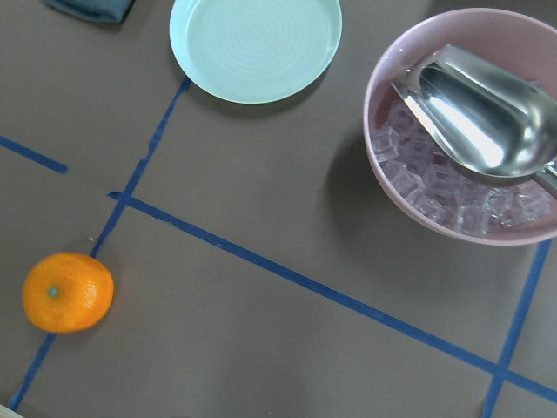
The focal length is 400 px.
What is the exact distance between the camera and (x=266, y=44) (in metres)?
0.435

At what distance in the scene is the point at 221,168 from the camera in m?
0.417

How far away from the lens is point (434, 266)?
0.383 meters

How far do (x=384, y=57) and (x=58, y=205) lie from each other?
0.352 m

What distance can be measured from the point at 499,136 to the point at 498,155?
15 mm

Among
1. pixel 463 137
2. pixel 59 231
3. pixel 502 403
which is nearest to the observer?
pixel 463 137

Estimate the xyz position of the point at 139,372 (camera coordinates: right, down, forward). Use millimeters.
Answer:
(-134, 157, 384)

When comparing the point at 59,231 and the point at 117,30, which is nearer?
the point at 59,231

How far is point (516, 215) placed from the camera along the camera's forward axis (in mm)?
340

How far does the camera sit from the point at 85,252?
0.410 m

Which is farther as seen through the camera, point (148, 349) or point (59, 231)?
point (59, 231)

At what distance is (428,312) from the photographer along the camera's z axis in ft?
1.234

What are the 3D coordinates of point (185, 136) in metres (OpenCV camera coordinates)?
(-0.099, -0.076, 0.426)

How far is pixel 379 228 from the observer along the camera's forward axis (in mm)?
394

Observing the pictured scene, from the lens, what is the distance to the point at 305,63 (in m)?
0.427

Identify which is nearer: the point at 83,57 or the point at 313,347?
the point at 313,347

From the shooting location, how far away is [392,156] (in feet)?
1.202

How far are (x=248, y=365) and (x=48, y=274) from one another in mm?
200

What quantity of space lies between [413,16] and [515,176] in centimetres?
22.5

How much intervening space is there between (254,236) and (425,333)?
184mm

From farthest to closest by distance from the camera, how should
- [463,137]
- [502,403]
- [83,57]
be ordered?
[83,57]
[502,403]
[463,137]

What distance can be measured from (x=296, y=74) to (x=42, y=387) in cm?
40.2

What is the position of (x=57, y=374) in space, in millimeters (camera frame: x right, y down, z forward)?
(-215, 161, 389)
